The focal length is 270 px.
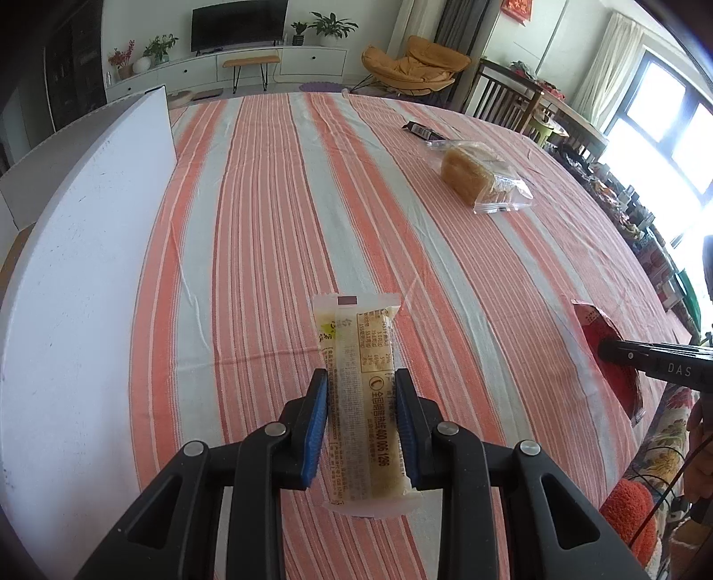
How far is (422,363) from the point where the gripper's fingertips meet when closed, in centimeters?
5.5

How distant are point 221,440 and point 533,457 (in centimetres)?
14.2

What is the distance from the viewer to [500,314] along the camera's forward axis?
0.205m

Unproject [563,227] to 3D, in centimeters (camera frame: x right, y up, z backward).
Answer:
(31.3, 12.2, -32.4)

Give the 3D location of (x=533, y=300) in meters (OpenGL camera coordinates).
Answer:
(0.163, 0.006, -0.221)

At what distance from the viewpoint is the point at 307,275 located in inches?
7.34

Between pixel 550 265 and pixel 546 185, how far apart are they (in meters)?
0.270

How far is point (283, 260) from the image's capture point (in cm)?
18.9

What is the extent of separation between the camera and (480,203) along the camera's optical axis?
0.790 ft

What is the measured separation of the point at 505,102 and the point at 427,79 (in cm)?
68.4

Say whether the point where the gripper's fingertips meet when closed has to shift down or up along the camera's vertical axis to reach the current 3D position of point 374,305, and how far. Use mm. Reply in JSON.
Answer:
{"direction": "up", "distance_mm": 35}

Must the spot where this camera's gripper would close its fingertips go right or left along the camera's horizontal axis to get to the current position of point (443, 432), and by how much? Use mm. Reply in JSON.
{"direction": "right", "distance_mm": 24}

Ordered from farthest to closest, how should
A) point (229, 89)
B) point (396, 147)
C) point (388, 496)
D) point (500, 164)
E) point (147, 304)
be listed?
point (229, 89) → point (396, 147) → point (500, 164) → point (147, 304) → point (388, 496)

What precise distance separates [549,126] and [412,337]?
2138 mm

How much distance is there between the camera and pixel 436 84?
4.594 feet

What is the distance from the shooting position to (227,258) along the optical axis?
0.180 meters

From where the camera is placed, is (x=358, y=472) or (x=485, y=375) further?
(x=485, y=375)

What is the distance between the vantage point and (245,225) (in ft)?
0.655

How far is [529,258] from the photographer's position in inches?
10.02

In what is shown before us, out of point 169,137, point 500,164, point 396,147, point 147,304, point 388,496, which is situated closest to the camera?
point 388,496

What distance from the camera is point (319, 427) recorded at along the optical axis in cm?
8.3

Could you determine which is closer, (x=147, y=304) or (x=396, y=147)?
(x=147, y=304)

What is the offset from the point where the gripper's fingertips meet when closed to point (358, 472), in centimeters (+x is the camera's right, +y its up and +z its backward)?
(0.0, -3.1, 3.5)

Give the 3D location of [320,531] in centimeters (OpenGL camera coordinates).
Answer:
(-2.0, -11.7, -10.6)

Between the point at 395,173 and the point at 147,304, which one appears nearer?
the point at 147,304

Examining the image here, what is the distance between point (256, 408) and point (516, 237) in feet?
0.989
